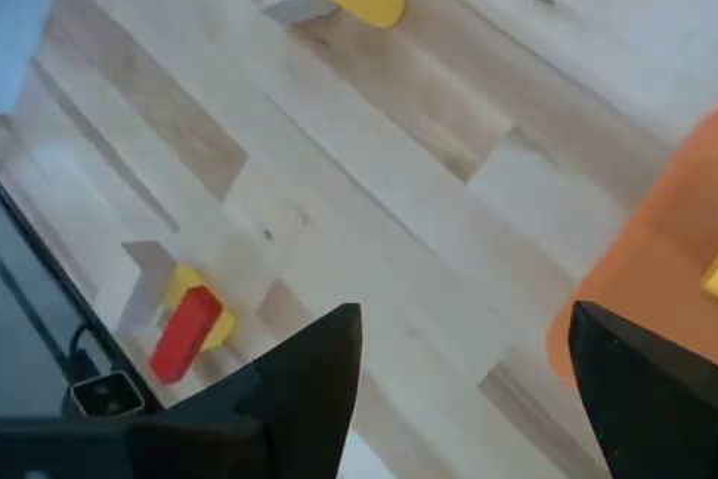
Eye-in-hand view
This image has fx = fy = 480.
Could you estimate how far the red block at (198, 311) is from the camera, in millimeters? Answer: 324 mm or so.
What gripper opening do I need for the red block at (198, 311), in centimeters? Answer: My estimate is 2.9 cm.
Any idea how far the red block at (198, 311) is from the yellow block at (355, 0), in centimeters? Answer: It's about 22.1 cm.
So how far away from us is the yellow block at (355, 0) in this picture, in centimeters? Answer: It's roughly 25.7 cm from the lens.
